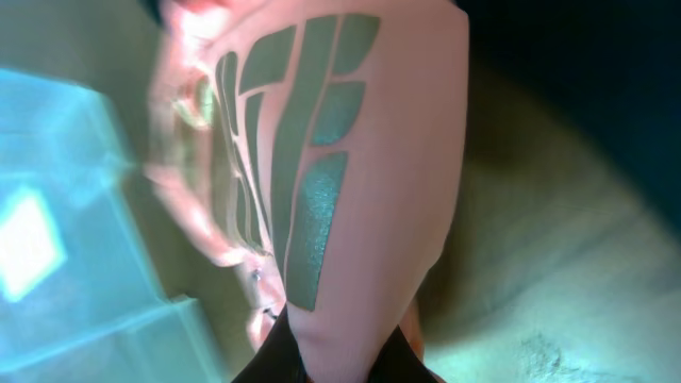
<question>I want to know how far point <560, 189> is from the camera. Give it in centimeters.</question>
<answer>13.3</answer>
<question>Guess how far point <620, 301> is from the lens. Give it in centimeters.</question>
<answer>12.9</answer>
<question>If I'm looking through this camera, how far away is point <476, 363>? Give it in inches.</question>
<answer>6.1</answer>
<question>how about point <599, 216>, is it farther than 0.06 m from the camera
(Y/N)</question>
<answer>Y.</answer>
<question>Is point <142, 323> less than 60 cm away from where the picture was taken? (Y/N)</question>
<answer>Y.</answer>
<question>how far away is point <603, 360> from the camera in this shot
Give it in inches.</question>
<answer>5.3</answer>
